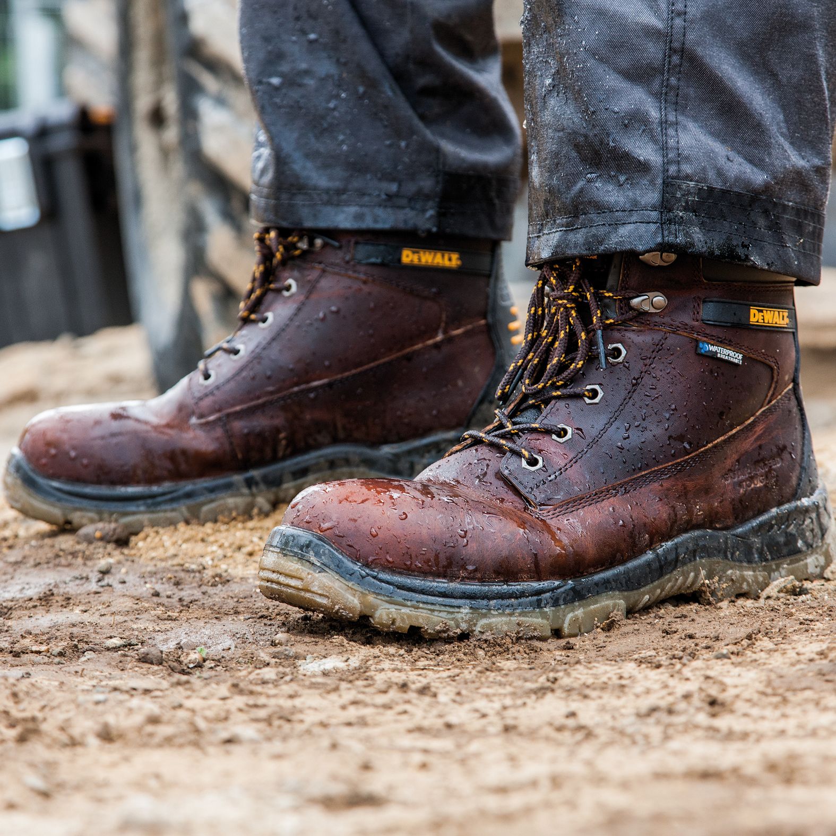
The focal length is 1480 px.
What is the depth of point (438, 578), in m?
0.67
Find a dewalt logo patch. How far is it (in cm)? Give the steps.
Position in the image: (748, 315)
Endpoints: (702, 310), (794, 319)
Span in pixels = sqrt((794 - 702)**2 + (319 - 310)**2) = 92 px
Physical span ~ 4.5 cm
Depth = focal length * physical span / span in pixels = 1480 * 4.5 / 92 = 72.4 cm
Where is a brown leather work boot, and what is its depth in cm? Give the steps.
Position in the image: (293, 389)
Endpoints: (21, 510), (506, 293)
Span in pixels = sqrt((506 - 21)**2 + (510 - 293)**2) = 531 px
Physical span ~ 31.2 cm
Depth = focal length * physical span / span in pixels = 1480 * 31.2 / 531 = 87.0 cm
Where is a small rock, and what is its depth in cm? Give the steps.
Position in the image: (104, 533)
Endpoints: (76, 533), (129, 534)
Span in pixels = sqrt((129 - 76)**2 + (534 - 533)**2) = 53 px
Physical span ~ 3.1 cm
Depth = focal length * physical span / span in pixels = 1480 * 3.1 / 53 = 86.6 cm
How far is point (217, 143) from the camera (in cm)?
115.5
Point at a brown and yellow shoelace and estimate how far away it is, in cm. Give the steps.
Position in the image: (549, 354)
Endpoints: (501, 447), (589, 260)
Span in pixels = sqrt((589 - 501)**2 + (447 - 260)**2) = 207 px
Physical span ~ 10.2 cm
Depth = focal length * physical span / span in pixels = 1480 * 10.2 / 207 = 72.9 cm
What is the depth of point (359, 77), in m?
0.85
